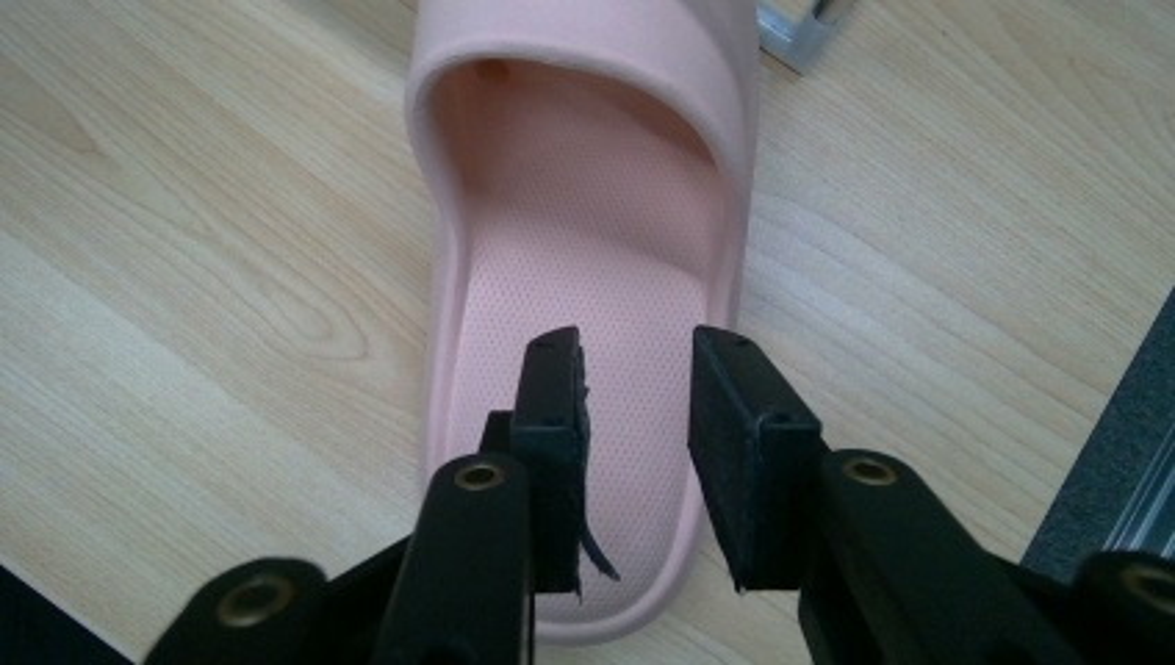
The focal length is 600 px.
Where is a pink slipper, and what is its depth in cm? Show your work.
Pixel: (580, 101)
Edge pixels: (433, 321), (730, 321)
Size in pixels = 730 - 433 = 297 px
Real size ≈ 8.4 cm
Depth = focal length × real size / size in pixels = 600 × 8.4 / 297 = 17.0 cm
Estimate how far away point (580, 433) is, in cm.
8.1
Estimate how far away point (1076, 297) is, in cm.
21.0
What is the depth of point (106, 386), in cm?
19.7
